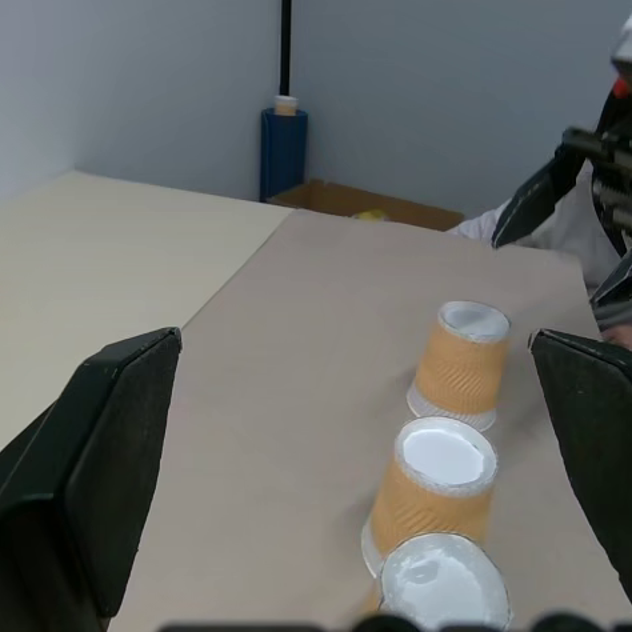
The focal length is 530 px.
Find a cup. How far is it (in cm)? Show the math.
Position in the image: (459, 375)
Endpoints: (424, 353), (501, 371)
Apparent span = sqrt((501 - 424)^2 + (371 - 353)^2) = 79 px
Physical span ≈ 5.7 cm
Depth = focal length * physical span / apparent span = 530 * 5.7 / 79 = 38.2 cm
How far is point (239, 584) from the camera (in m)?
0.284
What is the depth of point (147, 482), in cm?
8.4
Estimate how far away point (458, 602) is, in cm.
19.9
